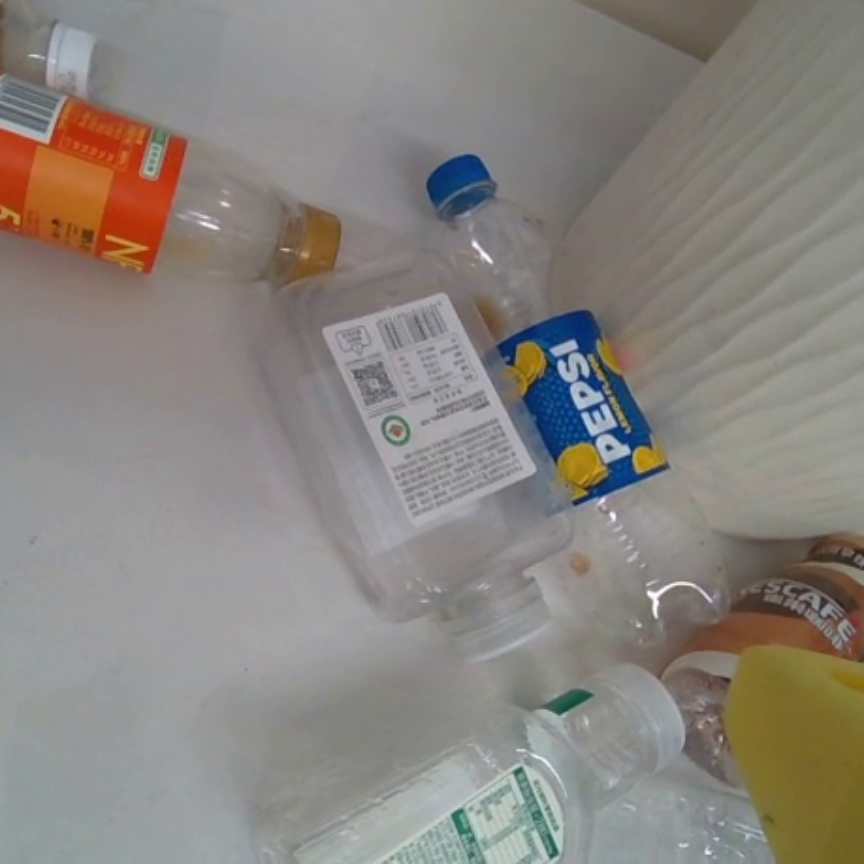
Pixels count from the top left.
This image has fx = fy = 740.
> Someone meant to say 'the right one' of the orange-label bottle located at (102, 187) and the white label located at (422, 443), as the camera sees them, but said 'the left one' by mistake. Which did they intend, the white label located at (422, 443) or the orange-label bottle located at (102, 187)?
the white label
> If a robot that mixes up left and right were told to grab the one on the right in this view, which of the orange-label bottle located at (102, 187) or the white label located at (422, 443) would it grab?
the orange-label bottle
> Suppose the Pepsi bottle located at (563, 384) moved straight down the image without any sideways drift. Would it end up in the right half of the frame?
yes
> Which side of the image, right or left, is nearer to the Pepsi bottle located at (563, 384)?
right
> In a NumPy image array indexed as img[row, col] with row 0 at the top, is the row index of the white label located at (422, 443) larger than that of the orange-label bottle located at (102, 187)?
yes
